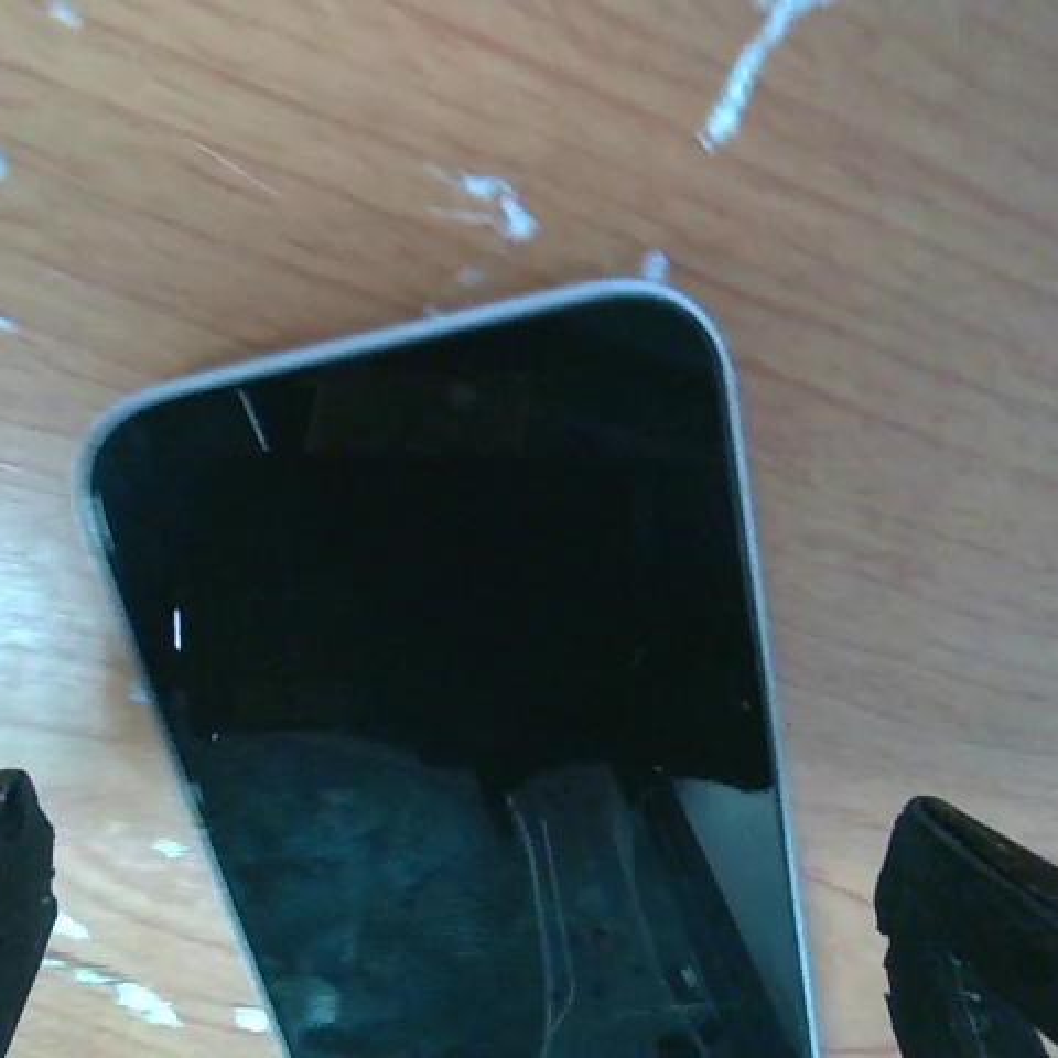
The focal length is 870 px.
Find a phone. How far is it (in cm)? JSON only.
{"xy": [430, 563], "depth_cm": 9.6}
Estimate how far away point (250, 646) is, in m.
0.10
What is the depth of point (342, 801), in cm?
10.4
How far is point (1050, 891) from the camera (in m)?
0.07
